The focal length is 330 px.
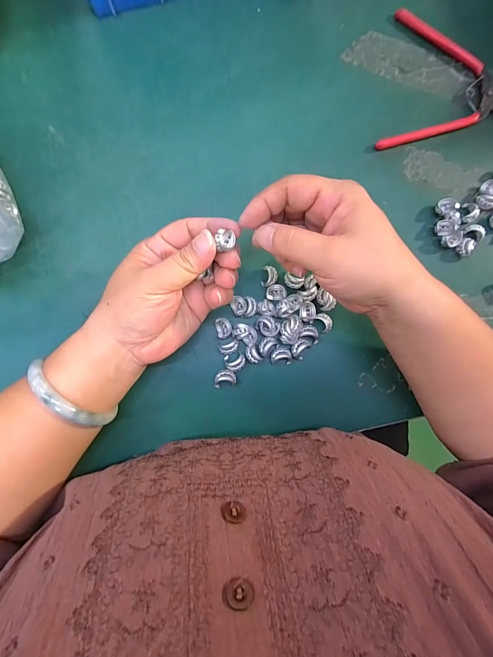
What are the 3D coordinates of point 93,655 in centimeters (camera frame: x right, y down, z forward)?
(-6.1, 13.1, 13.9)

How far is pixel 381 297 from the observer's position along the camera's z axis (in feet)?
0.67

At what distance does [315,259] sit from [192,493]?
155mm

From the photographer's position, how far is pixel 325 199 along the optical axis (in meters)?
0.20

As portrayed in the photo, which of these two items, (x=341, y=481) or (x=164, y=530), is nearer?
(x=164, y=530)

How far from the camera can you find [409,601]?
154 mm

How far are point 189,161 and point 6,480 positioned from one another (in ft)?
0.93

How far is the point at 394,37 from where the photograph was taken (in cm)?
31.1

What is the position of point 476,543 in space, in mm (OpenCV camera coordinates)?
(120, 111, 175)

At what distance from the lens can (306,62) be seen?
31.2cm

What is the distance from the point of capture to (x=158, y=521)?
0.18 m

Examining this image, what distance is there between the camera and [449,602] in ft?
0.49

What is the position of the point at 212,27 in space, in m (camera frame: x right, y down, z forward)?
(-0.032, -0.290, 0.307)

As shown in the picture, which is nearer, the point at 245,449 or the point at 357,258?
the point at 357,258

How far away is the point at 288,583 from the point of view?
0.539 ft

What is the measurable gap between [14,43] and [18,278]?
8.70 inches

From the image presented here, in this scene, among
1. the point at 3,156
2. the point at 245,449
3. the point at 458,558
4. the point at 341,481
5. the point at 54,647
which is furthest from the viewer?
the point at 3,156

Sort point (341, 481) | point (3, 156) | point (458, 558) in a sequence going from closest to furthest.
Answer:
point (458, 558) < point (341, 481) < point (3, 156)

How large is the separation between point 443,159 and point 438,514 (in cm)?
30.2

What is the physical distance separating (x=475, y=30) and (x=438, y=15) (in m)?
0.04

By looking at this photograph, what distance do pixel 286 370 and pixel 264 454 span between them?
87 mm

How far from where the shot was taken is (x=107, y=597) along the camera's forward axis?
0.15 metres
